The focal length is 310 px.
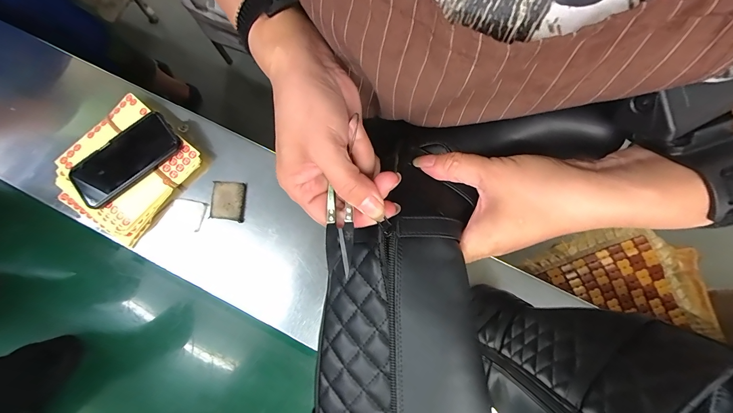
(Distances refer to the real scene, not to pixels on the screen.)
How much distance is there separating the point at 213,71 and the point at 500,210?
1867 millimetres

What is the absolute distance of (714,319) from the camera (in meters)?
0.69

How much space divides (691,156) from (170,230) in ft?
1.97

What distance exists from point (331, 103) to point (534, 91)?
115mm

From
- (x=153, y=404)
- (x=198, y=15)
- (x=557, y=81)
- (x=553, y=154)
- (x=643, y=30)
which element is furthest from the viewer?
(x=198, y=15)

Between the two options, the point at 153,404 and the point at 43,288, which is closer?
the point at 153,404

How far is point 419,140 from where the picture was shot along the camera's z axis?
246mm

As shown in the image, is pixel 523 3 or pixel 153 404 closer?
pixel 523 3

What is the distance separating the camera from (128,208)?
47.4 cm

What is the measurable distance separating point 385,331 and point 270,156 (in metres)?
0.39

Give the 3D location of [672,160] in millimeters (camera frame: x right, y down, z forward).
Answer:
(176, -26, 179)

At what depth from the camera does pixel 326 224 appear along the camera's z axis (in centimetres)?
21.5

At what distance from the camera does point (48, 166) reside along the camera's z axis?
53.56 inches

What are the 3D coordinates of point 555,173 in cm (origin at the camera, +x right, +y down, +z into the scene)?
(11.0, -1.9, 18.1)

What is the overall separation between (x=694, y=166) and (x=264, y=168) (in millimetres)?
491

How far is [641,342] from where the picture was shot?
19.4 centimetres

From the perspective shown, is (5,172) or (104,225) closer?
(104,225)

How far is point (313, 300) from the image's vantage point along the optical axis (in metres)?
0.48

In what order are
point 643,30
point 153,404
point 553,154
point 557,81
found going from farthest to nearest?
point 153,404, point 553,154, point 557,81, point 643,30

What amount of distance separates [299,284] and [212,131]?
30.2cm

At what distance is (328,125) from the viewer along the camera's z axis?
18.7 centimetres

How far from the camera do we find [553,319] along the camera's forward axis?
0.29m

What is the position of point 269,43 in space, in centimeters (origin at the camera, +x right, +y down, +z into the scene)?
(-6.5, -10.8, 20.6)
